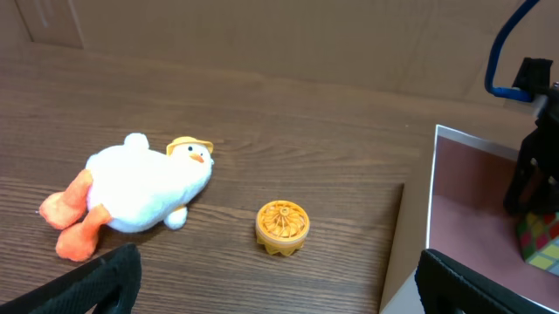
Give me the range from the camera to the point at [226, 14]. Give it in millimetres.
524 millimetres

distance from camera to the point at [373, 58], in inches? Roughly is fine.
22 inches

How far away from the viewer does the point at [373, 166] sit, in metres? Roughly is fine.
0.40 metres

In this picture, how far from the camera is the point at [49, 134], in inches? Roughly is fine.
14 inches

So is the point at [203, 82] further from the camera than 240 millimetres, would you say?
yes

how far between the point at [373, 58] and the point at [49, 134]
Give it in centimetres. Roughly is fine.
55 centimetres

